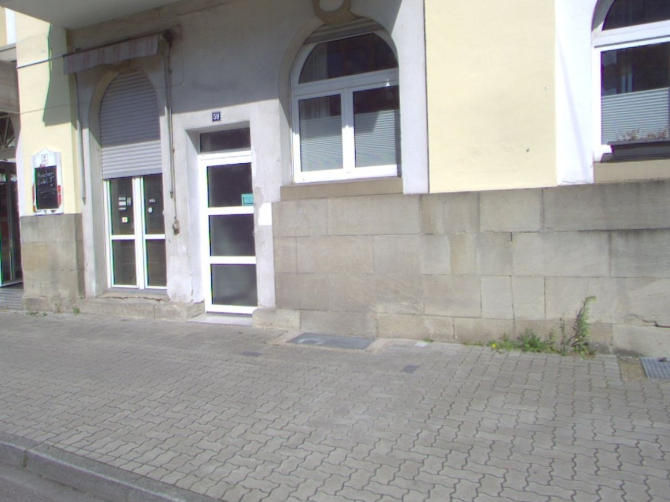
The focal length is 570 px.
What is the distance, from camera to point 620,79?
236 inches

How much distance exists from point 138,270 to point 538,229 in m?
5.47

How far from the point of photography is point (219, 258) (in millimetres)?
8107

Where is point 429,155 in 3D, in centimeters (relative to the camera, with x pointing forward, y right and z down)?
(617, 99, -98)

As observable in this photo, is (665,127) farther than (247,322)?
No

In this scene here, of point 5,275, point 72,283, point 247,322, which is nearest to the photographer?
point 247,322

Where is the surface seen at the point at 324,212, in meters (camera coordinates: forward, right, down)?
(6.50, -0.13, -0.42)

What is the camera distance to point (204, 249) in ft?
25.3

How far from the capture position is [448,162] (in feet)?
19.8

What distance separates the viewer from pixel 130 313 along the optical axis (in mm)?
7722

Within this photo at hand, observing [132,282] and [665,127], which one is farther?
[132,282]

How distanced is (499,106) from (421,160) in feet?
2.98

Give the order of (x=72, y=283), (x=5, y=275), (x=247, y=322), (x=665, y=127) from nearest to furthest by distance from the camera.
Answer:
(x=665, y=127) → (x=247, y=322) → (x=72, y=283) → (x=5, y=275)

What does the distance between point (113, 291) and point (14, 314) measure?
1.58 m

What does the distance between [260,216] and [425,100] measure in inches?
92.9

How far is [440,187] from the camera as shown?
19.9 ft

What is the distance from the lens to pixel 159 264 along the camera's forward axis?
26.4 ft

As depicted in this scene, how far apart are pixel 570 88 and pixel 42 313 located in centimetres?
754

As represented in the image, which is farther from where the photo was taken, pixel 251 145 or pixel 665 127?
pixel 251 145

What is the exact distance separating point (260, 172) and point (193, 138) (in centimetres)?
125

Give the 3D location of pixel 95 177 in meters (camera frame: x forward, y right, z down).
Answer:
(8.13, -3.61, -1.07)

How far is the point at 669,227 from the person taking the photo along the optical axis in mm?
5298

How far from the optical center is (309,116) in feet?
24.0
